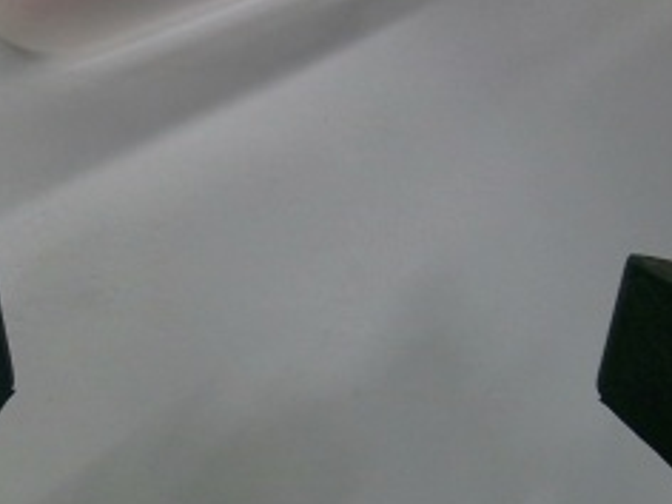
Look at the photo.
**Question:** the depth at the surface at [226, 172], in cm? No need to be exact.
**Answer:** The camera is 17 centimeters from the surface at [226, 172].

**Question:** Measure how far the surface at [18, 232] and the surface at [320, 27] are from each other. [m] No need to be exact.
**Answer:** Approximately 0.12 meters.

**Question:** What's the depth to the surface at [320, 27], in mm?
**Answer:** The camera is 211 millimeters from the surface at [320, 27].

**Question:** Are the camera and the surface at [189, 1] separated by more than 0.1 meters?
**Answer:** yes

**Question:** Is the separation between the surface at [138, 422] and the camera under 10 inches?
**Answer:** yes

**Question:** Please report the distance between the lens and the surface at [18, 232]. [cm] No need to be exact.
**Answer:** The depth is 15 centimeters.

